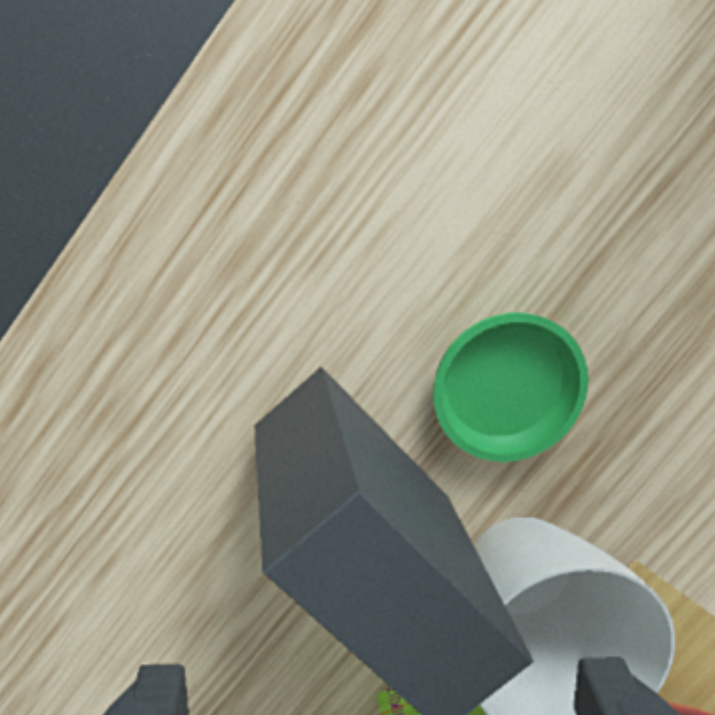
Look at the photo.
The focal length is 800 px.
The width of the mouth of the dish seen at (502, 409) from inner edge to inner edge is 6.7 cm.
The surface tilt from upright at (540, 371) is 90°.
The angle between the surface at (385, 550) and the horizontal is 0°.
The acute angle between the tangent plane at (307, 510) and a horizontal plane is 90°.
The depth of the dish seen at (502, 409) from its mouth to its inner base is 1.0 cm.
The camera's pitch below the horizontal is 69°.
